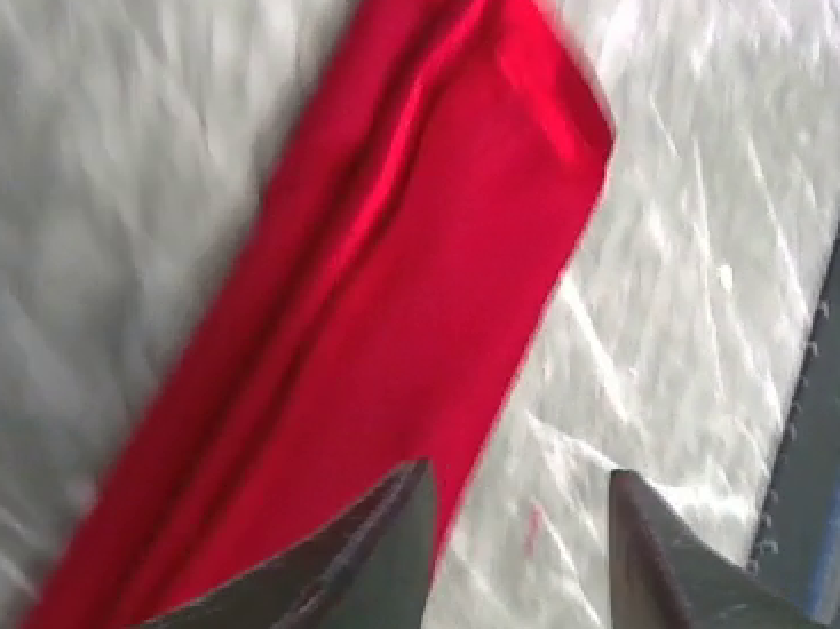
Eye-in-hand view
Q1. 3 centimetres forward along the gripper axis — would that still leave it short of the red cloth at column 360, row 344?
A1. Yes.

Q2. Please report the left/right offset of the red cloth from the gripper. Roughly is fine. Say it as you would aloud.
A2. Four centimetres to the left.

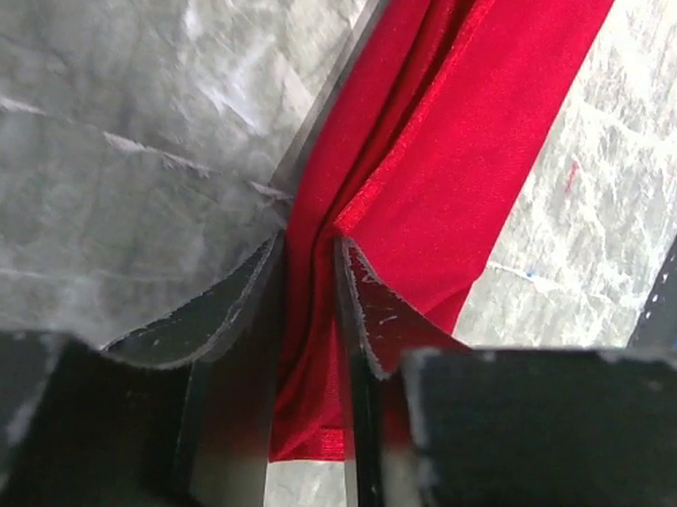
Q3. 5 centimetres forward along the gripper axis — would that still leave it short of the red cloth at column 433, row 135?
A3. No.

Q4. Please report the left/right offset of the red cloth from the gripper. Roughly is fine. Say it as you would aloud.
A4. Four centimetres to the right.

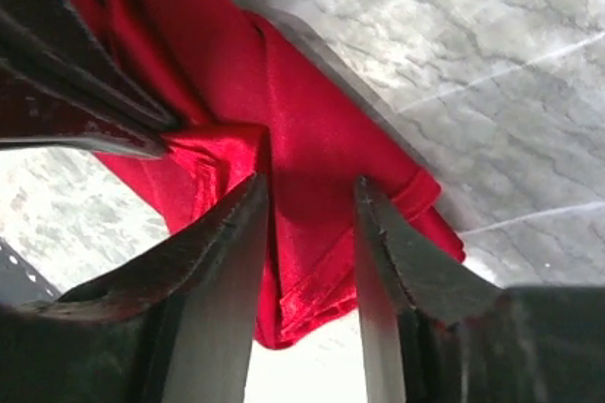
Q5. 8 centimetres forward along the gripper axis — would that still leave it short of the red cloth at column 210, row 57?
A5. No.

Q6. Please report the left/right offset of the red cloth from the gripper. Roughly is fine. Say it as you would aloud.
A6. Three centimetres to the left.

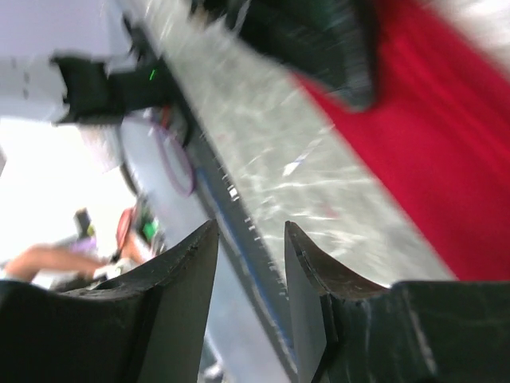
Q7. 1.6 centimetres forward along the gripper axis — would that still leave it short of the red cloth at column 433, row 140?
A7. Yes.

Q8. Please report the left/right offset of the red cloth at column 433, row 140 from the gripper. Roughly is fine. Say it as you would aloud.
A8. Nine centimetres to the right.

